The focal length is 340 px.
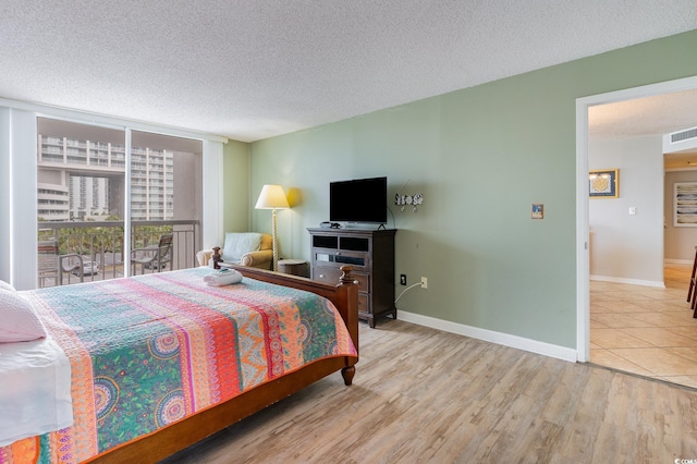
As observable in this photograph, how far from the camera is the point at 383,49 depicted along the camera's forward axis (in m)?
2.47

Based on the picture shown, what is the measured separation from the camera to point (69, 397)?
122 centimetres

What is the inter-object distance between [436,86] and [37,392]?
3.38 m

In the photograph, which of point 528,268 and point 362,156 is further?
point 362,156

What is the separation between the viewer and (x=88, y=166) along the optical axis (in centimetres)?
464

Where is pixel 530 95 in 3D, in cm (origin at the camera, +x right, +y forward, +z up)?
(155, 288, 116)

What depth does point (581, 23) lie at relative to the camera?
2.15 m

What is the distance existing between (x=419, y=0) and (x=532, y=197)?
1829 mm

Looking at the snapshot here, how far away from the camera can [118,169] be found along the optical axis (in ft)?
15.2

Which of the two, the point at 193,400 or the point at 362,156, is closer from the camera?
the point at 193,400

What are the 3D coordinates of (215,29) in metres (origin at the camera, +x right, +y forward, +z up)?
(-0.87, 2.21, 1.31)

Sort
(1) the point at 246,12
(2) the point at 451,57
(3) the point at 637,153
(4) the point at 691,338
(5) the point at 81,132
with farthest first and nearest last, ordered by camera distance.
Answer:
(3) the point at 637,153 > (5) the point at 81,132 > (4) the point at 691,338 > (2) the point at 451,57 > (1) the point at 246,12

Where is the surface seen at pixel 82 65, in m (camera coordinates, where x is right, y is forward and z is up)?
(-2.12, 2.71, 1.32)

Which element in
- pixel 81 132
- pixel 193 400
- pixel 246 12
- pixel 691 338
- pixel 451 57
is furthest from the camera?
pixel 81 132

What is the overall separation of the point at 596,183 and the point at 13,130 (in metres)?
8.05

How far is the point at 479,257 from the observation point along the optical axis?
319 cm

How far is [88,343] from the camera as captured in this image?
1412 millimetres

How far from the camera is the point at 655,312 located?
12.7 ft

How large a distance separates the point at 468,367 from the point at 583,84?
2362mm

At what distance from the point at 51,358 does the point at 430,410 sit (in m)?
1.87

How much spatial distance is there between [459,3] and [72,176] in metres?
5.06

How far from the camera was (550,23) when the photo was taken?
2.15 metres

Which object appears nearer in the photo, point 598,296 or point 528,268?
point 528,268
